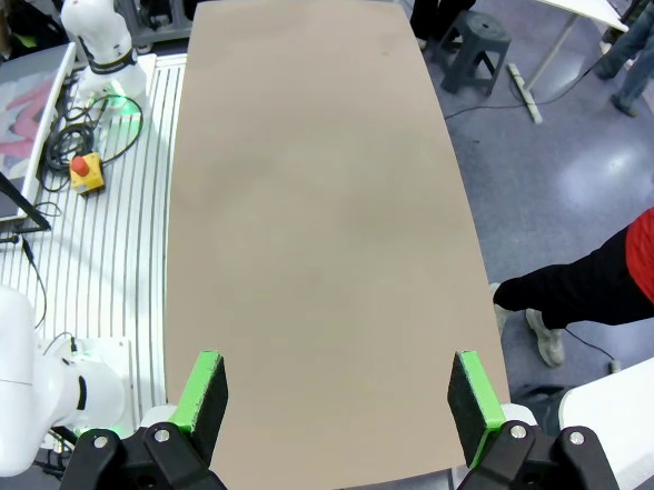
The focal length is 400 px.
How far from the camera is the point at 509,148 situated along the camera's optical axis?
81.13 inches

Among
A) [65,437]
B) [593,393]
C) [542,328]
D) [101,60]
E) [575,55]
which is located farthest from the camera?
[575,55]

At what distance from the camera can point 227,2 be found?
97.9cm

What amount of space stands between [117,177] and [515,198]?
1.825m

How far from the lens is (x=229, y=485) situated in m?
0.556

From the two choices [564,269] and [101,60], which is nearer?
[101,60]

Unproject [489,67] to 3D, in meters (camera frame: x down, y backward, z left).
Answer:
(-1.063, -2.097, -0.964)

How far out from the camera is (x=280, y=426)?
0.603m

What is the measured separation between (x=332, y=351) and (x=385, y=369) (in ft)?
0.317

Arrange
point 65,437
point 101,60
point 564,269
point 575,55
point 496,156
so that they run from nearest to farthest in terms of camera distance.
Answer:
1. point 65,437
2. point 101,60
3. point 564,269
4. point 496,156
5. point 575,55

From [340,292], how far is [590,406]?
0.589 metres

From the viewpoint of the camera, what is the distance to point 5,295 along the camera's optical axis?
37.4 centimetres

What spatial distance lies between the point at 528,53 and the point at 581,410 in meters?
2.628

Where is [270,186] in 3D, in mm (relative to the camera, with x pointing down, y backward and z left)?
(-114, -764, 108)

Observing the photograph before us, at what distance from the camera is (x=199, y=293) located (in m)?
0.670

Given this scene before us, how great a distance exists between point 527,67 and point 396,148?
2.205m

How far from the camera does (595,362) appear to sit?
5.350ft

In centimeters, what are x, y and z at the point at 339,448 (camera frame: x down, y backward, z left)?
(33.1, -59.9, -2.1)

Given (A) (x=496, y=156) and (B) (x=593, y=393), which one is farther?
(A) (x=496, y=156)

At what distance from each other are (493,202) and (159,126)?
1587 mm

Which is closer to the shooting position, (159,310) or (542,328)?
(159,310)

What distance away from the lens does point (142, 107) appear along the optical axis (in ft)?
3.186

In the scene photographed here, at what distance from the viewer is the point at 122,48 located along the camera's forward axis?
827mm
